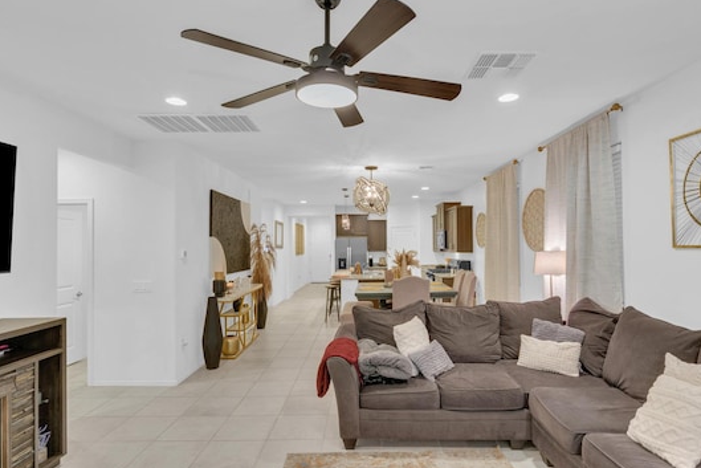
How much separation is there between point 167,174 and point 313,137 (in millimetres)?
1681

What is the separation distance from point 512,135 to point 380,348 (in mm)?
2720

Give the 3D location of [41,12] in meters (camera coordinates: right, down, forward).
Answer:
(-1.55, -1.12, 2.05)

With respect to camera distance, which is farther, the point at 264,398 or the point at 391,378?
the point at 264,398

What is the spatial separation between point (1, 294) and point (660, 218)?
4.74 meters

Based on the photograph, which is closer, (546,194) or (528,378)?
(528,378)

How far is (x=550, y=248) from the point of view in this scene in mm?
4274

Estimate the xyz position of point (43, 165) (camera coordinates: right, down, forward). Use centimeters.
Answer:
(-238, -53, 315)

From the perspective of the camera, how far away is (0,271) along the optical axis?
2.54 m

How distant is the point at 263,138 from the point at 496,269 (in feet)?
13.2

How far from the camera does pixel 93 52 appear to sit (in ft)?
8.06

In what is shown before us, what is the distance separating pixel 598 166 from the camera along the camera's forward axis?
3353mm

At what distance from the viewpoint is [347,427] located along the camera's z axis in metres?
2.83

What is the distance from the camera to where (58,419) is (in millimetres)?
2863

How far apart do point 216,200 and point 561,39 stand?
448 cm

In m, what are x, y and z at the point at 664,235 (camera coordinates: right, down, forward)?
(2.33, 0.01, 2.78)

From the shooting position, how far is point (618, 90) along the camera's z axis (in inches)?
116

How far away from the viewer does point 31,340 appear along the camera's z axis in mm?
2791

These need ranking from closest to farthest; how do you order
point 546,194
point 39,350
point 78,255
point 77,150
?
point 39,350 → point 77,150 → point 546,194 → point 78,255

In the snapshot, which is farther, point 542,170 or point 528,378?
point 542,170

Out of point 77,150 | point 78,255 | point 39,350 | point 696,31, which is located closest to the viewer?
point 696,31

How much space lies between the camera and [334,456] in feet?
9.04

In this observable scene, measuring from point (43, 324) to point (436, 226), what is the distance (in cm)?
827
